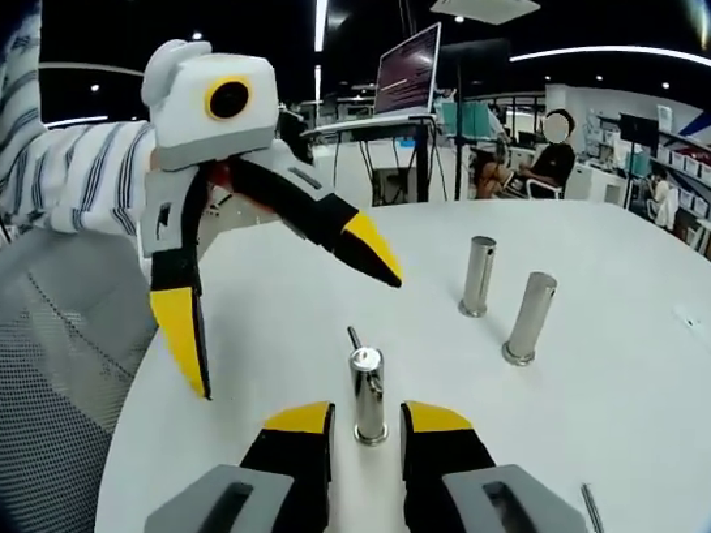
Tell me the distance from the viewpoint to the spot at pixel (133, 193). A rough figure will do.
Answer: 15 centimeters
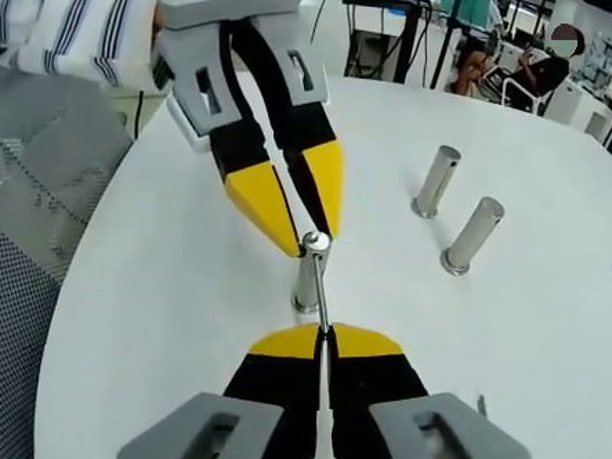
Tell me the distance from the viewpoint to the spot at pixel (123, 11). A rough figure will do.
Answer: 12 centimeters
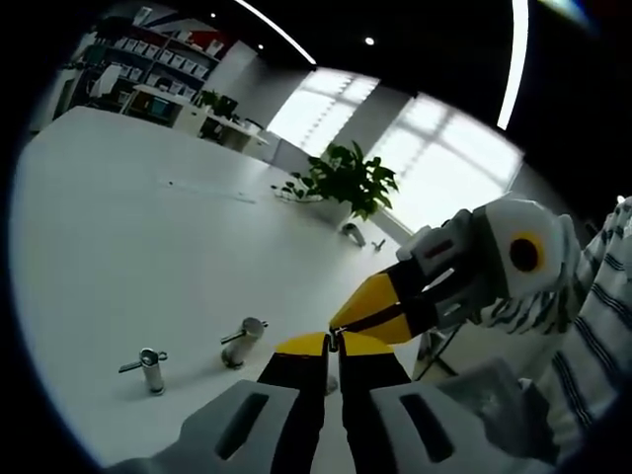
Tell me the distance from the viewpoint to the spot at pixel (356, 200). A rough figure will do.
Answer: 83 centimeters
